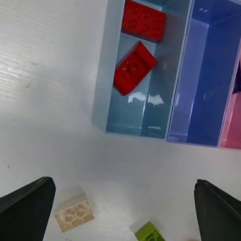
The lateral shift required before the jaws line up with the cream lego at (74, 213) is 6.8 centimeters left.
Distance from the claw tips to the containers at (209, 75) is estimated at 25.5 centimeters.
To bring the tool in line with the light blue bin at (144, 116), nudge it right.
